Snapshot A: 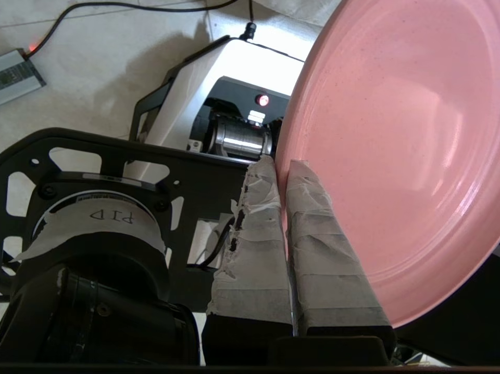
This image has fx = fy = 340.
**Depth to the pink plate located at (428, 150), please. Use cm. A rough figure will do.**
Close to 20 centimeters.

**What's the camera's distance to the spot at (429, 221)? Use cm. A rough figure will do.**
The depth is 21 centimeters.

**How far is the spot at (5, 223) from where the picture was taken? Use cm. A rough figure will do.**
The spot at (5, 223) sits about 25 centimeters away.

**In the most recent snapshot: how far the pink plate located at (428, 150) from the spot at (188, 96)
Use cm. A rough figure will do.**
Approximately 69 centimeters.

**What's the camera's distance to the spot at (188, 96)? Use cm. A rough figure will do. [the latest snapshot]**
81 centimeters or so.

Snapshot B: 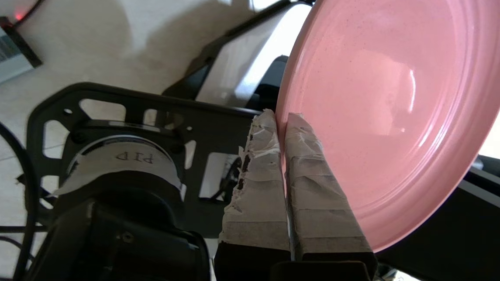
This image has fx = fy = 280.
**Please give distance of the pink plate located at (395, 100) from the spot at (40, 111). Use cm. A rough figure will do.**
Close to 27 centimeters.

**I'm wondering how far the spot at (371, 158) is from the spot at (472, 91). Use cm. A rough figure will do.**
approx 9 centimeters

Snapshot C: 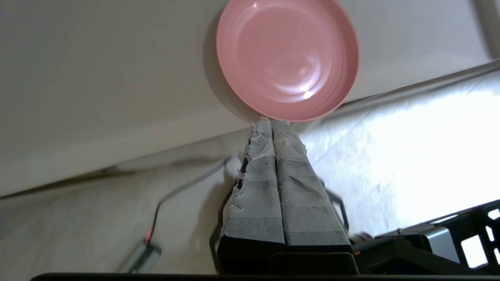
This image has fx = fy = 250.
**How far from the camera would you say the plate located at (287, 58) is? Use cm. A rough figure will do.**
Looks like 37 centimeters.

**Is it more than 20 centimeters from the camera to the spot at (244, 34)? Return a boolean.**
true

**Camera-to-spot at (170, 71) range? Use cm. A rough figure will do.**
I'd estimate 33 centimeters.

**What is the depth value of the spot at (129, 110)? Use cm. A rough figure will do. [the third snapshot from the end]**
It's roughly 100 centimeters from the lens.

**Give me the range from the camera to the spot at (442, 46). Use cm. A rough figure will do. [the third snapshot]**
Close to 43 centimeters.

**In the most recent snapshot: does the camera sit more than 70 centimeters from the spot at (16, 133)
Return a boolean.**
false

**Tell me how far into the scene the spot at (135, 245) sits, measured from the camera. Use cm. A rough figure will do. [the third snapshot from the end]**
It's 20 centimeters away.

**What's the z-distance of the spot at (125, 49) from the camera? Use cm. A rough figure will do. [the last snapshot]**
I'd say 32 centimeters.

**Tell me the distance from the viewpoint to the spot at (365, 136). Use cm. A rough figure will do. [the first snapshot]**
The camera is 18 centimeters from the spot at (365, 136).

